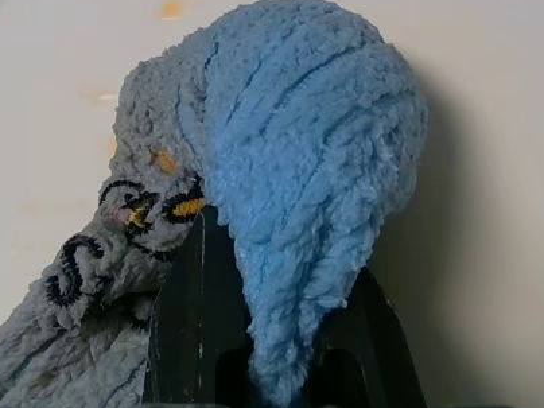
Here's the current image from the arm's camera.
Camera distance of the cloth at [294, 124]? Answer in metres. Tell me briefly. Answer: From where the picture was taken, the cloth at [294, 124] is about 0.092 metres away.
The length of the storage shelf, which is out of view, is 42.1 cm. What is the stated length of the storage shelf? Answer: The stated length of the storage shelf is 42.1 cm.
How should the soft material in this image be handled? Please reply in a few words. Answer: Grip gently, avoiding snagged loops.
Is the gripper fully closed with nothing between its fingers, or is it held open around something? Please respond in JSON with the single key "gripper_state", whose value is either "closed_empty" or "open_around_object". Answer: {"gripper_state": "open_around_object"}
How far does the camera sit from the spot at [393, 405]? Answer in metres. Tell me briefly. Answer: From the viewpoint of this photo, the spot at [393, 405] is 0.073 metres away.
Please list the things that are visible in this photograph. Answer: The photograph shows fluffy blue and grey fabric with dark and yellow stitching, black gripper fingers, and a pale surface behind them.
